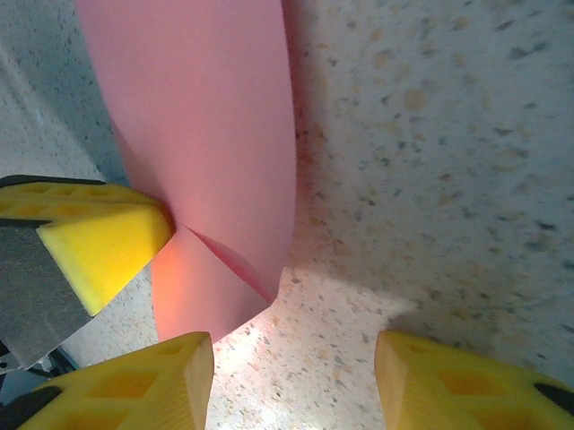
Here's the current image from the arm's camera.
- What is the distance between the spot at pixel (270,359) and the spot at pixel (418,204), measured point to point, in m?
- 0.089m
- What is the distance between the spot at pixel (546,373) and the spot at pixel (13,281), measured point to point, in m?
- 0.143m
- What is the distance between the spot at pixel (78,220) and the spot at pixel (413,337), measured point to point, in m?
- 0.105m
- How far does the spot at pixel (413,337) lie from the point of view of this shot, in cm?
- 8.3cm
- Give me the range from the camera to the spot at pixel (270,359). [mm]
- 134mm
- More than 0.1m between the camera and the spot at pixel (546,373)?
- No
